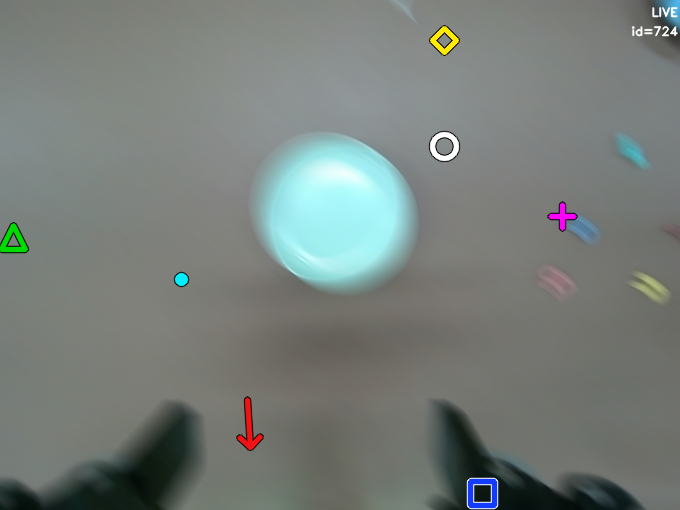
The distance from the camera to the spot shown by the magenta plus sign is 0.56 m.
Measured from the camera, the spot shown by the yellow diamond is 0.53 m away.
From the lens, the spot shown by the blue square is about 0.10 m away.
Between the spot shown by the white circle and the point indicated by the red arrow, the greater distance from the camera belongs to the point indicated by the red arrow.
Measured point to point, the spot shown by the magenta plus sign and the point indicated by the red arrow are 0.58 m apart.
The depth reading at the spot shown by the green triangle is 0.59 m.
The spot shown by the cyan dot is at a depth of 0.59 m.
